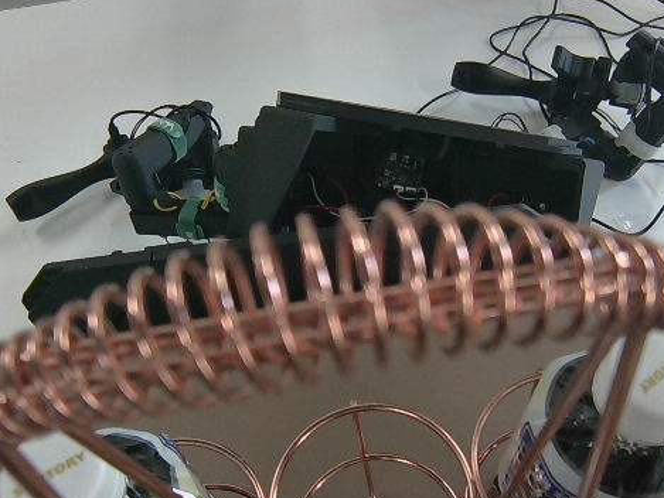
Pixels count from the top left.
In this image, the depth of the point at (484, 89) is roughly 0.73 m.
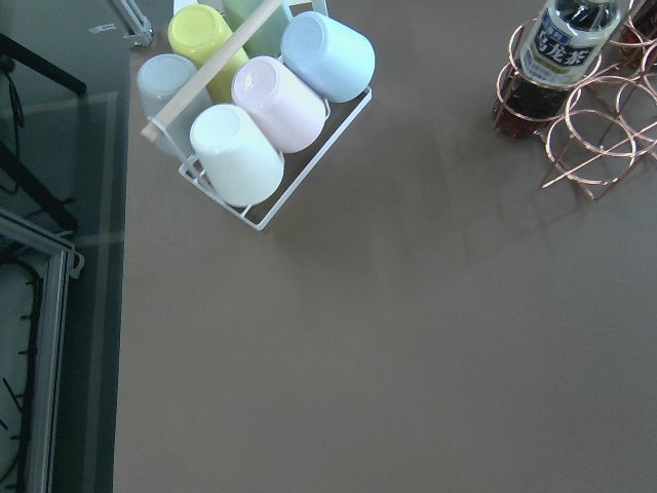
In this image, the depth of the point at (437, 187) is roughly 0.52 m.
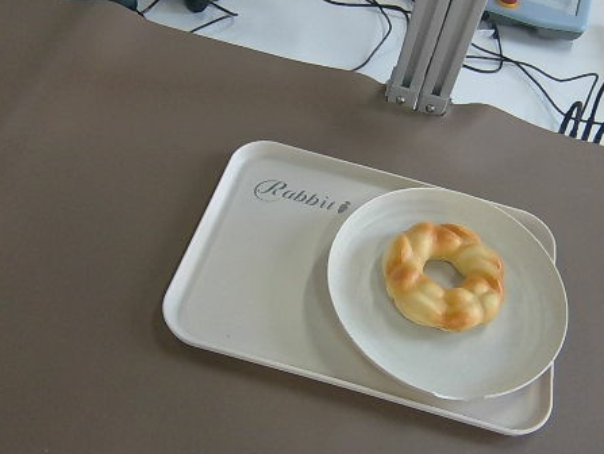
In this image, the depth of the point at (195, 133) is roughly 0.61 m.
